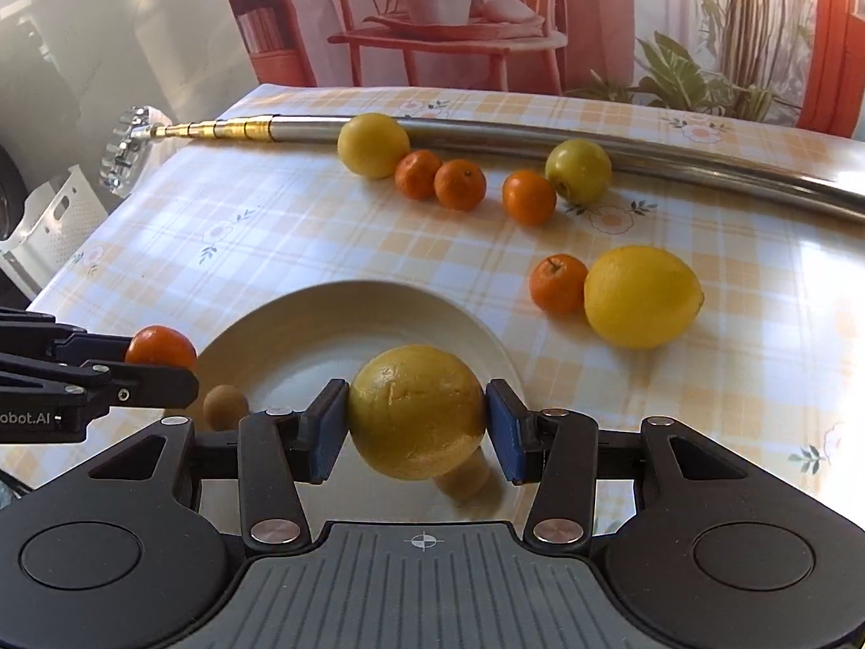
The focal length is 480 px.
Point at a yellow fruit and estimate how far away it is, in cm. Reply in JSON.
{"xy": [641, 297], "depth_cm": 21.5}
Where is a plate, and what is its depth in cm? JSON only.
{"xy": [313, 335], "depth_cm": 27.7}
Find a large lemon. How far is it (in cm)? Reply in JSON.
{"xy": [416, 416], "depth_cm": 11.8}
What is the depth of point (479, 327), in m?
0.241
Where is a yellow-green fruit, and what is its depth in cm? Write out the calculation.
Location: (577, 166)
Edge pixels: (555, 147), (604, 195)
Size in pixels = √((604 − 555)² + (195 − 147)²) = 69 px
Real size ≈ 4.7 cm
Distance = focal length × real size ÷ size in pixels = 480 × 4.7 ÷ 69 = 32.7 cm
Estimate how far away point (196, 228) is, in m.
0.411
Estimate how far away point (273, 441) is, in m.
0.084
